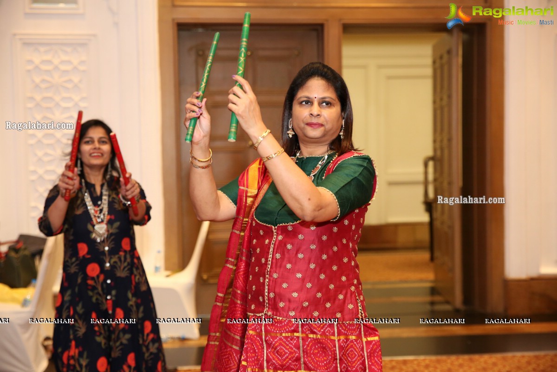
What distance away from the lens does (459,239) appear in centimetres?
437

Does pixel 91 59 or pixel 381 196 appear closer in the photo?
pixel 91 59

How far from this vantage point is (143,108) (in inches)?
156

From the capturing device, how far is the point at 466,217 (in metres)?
4.54

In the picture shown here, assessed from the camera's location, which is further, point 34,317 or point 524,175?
point 524,175

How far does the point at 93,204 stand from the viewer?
2691 mm

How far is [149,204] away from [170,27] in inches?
66.8

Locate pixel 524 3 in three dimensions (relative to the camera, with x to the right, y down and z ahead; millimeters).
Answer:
(1809, -1338, 4133)

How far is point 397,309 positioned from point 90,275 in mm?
2681

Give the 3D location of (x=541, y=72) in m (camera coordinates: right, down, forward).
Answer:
(1.95, -0.84, 4.16)

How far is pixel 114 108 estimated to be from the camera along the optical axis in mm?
3980

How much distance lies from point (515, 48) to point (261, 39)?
1889mm

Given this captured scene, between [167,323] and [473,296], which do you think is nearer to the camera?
[167,323]

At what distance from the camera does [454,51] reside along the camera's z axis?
14.0 ft

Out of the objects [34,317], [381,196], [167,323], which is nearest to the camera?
[34,317]

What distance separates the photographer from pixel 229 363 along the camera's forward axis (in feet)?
5.02

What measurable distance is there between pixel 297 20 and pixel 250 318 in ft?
9.92

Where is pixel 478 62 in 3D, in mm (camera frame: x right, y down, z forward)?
(1533, -946, 4309)

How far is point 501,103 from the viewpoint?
13.6 ft

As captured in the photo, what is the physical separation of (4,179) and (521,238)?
3.80m

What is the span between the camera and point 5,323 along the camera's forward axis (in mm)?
3000

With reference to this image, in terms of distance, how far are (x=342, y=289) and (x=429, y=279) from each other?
4343mm

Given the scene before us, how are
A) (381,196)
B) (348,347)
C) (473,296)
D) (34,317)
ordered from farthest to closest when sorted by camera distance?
1. (381,196)
2. (473,296)
3. (34,317)
4. (348,347)
